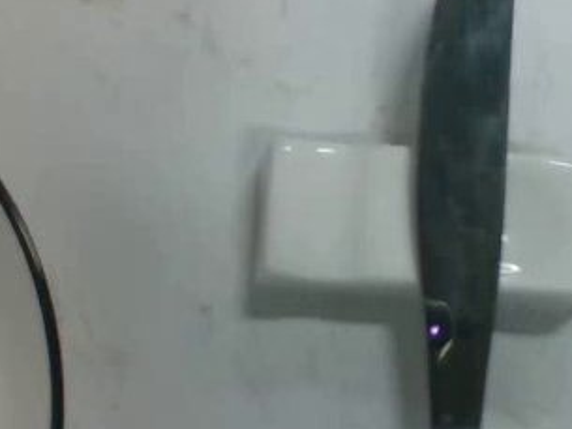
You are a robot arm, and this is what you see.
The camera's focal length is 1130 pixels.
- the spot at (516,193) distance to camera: 9.3 in.
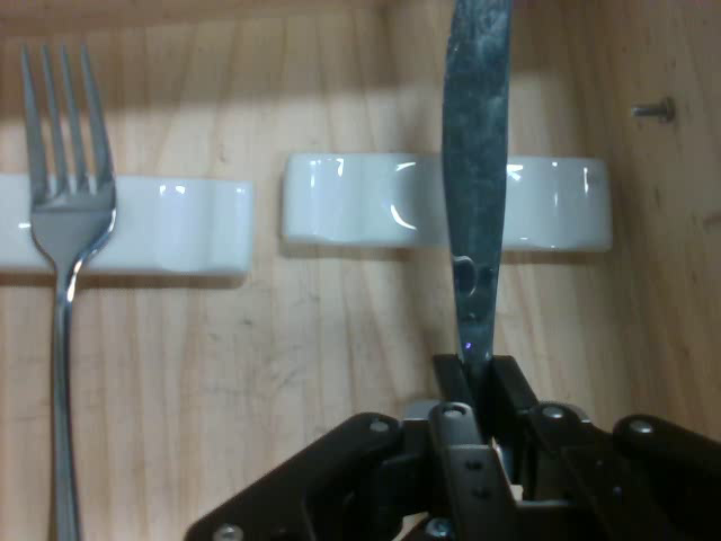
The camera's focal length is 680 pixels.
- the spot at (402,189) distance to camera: 9.5 in.
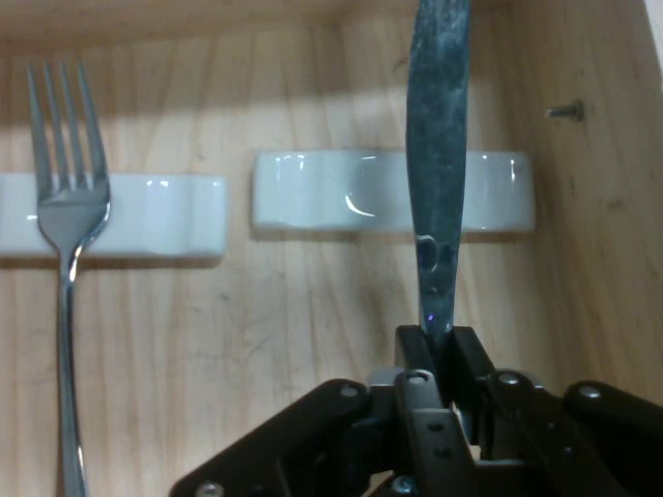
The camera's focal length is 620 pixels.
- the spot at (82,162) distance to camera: 10.0 in.
